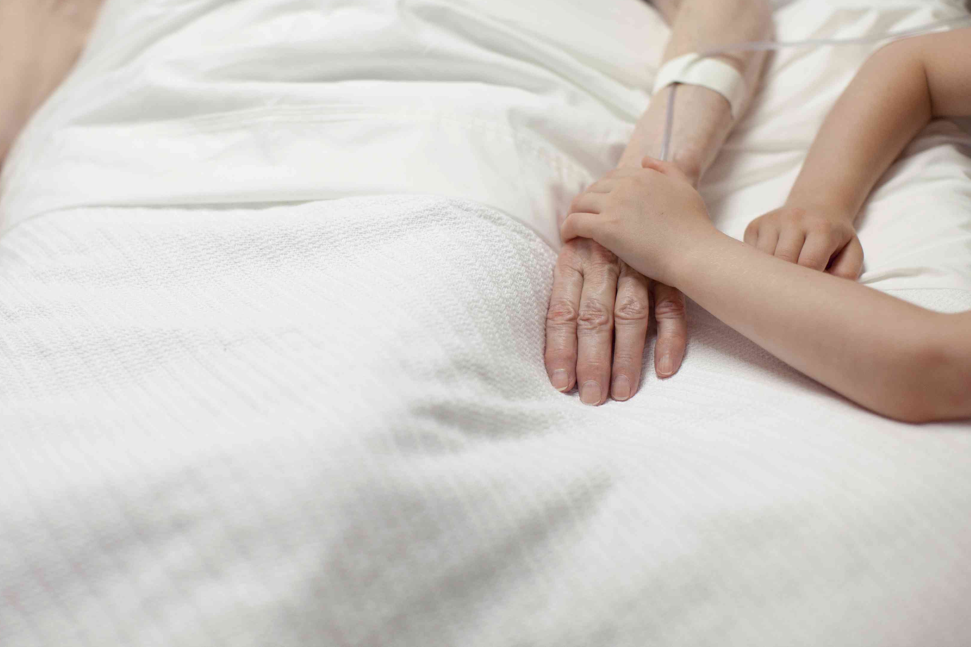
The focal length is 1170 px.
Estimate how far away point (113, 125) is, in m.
0.912
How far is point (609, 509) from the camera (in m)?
0.687
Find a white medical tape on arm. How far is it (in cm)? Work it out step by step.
Pixel: (704, 77)
Edge pixels: (661, 66), (745, 87)
Size in the image = sqrt((745 - 661)^2 + (87 - 66)^2) = 87 px
True size ≈ 7.0 cm
Depth = focal length * true size / size in the image = 1170 * 7.0 / 87 = 94.1 cm
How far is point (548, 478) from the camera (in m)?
0.690
